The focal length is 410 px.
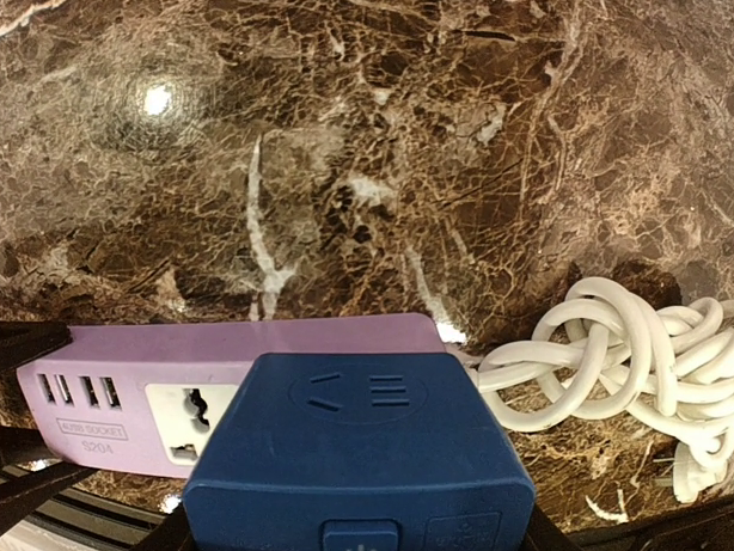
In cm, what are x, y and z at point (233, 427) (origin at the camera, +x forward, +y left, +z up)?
(7.5, 2.7, -3.0)

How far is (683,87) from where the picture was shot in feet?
0.40

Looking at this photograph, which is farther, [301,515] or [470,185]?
[470,185]

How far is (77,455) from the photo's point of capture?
0.12 meters

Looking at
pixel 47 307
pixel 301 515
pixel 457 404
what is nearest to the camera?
pixel 301 515

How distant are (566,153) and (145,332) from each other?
16.1 cm

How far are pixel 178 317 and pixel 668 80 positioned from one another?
0.700ft

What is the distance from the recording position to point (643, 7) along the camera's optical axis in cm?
11.3

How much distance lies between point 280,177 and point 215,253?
3.5 centimetres

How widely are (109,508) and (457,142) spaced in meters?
0.24

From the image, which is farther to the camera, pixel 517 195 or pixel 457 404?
pixel 517 195

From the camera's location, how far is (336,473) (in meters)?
0.06

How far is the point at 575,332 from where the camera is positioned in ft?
0.45

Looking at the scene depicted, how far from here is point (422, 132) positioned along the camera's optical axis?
0.13 m

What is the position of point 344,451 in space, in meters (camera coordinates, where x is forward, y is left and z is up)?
(0.070, 0.004, -0.032)

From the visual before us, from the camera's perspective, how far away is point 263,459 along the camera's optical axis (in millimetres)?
66

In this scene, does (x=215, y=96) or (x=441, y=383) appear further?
(x=215, y=96)

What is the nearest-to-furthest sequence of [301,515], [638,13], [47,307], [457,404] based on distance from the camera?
[301,515], [457,404], [638,13], [47,307]

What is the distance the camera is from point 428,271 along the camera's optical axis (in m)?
0.14

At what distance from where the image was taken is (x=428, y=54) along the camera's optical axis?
0.389 ft

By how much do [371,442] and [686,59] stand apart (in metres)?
0.18

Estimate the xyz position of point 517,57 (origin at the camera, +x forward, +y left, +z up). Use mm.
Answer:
(119, -51, 73)

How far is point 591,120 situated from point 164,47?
0.15 m
